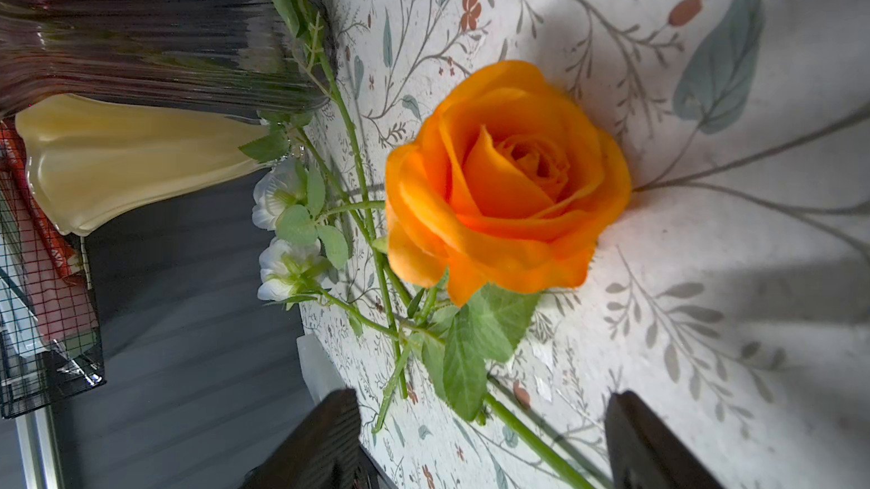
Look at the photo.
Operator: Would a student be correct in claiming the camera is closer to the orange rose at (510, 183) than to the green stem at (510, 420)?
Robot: yes
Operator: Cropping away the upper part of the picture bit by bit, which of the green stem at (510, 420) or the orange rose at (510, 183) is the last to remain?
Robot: the green stem
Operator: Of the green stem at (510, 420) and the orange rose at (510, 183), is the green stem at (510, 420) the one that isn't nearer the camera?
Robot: yes
